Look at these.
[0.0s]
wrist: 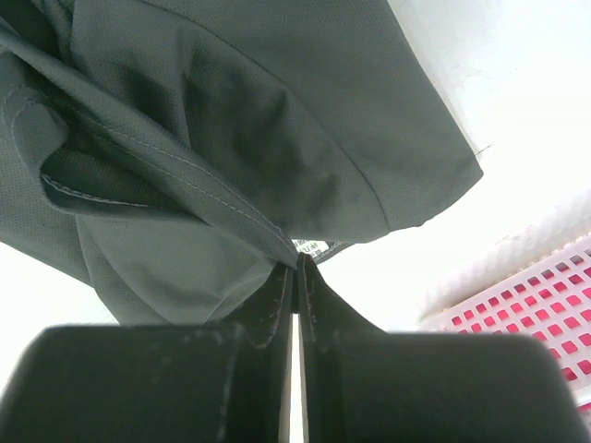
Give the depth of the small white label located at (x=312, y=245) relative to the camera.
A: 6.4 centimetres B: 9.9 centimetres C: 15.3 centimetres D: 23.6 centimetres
D: 23.6 centimetres
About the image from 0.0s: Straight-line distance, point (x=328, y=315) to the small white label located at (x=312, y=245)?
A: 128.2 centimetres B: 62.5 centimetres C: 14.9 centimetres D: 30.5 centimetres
C: 14.9 centimetres
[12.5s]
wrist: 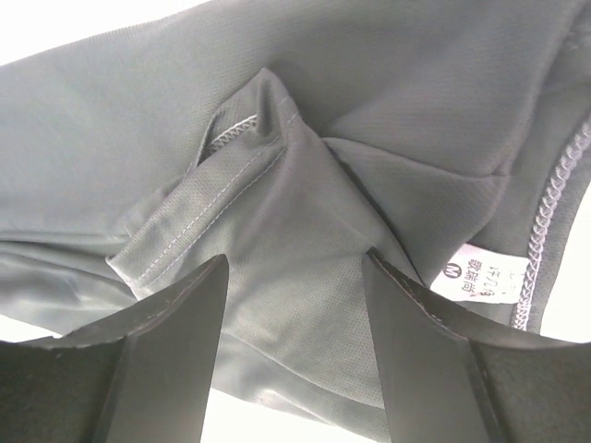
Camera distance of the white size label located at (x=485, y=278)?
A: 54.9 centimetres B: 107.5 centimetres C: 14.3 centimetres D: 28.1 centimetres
C: 14.3 centimetres
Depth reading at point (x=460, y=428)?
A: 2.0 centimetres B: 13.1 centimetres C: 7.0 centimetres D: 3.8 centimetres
C: 7.0 centimetres
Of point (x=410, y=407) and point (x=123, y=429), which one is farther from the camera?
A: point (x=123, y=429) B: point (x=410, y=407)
B: point (x=410, y=407)
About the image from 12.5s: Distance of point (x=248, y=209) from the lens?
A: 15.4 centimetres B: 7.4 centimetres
A: 15.4 centimetres
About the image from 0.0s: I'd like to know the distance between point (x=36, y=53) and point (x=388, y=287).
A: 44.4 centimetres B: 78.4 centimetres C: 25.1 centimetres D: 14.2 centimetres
C: 25.1 centimetres
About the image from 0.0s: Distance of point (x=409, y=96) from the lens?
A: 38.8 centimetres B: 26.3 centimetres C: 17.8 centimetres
C: 17.8 centimetres
